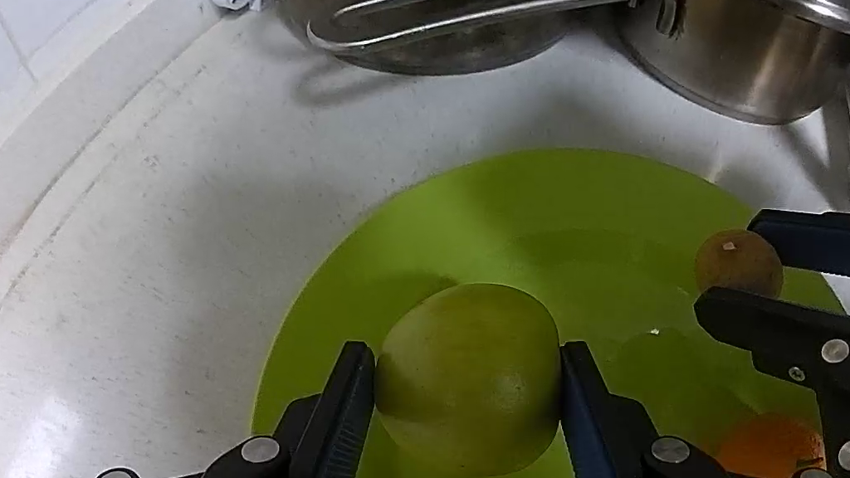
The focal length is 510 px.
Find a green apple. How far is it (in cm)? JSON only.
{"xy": [467, 396], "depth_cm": 10.2}
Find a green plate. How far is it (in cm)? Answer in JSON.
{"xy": [601, 235], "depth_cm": 19.2}
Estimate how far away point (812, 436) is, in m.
0.119
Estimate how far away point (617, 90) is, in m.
0.257
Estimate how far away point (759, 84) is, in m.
0.225
